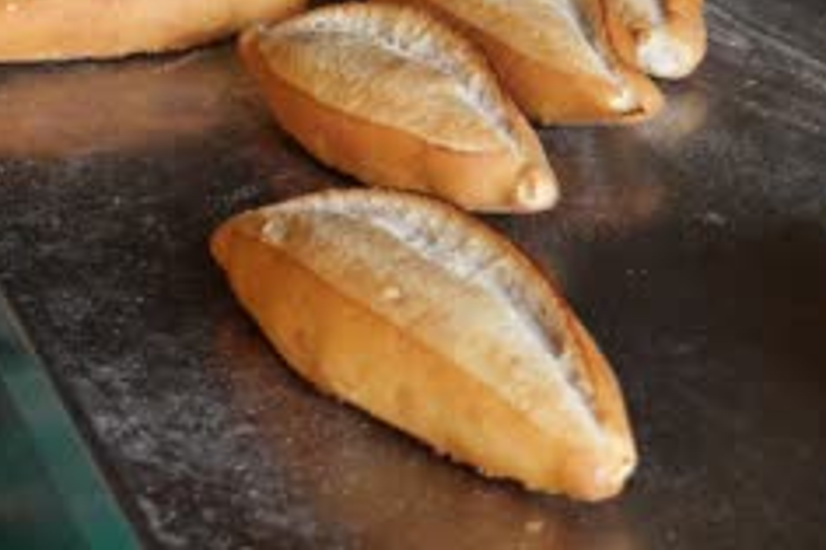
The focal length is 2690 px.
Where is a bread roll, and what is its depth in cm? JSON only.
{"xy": [432, 334], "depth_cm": 137.4}
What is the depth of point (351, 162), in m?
1.553
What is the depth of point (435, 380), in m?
1.364
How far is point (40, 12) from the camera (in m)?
1.635
